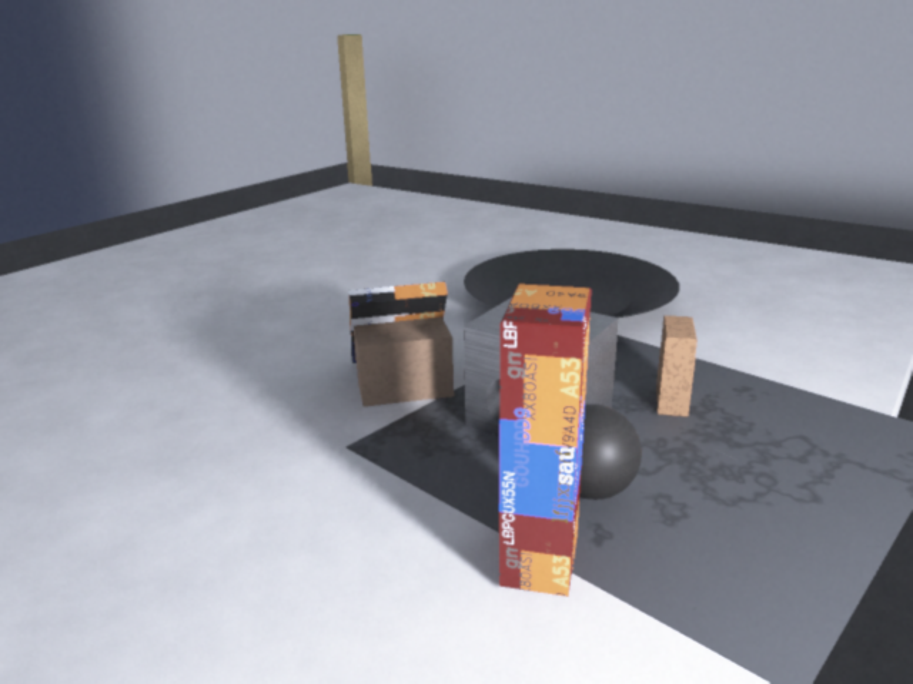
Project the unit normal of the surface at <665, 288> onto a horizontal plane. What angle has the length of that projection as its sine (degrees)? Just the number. 25
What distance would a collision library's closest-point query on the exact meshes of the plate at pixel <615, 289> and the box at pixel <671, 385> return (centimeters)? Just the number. 9
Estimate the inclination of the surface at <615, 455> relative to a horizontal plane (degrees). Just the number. 64
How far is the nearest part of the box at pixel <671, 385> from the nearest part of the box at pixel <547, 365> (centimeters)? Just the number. 15
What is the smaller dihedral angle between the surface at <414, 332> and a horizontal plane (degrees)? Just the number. 0
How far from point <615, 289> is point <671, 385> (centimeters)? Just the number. 25
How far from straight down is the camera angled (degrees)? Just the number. 66
